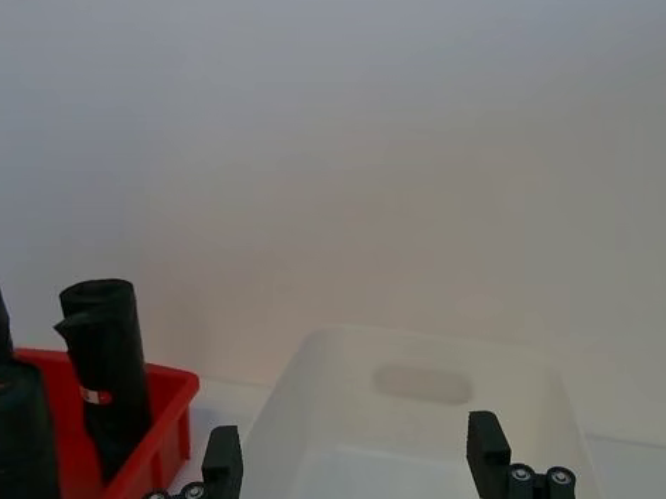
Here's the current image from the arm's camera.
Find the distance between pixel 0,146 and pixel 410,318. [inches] 16.2
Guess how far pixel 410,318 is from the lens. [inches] 19.7
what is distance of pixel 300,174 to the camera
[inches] 18.7
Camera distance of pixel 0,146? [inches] 20.5
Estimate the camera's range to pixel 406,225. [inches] 18.5
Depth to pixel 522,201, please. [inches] 17.4
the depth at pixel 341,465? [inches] 17.8
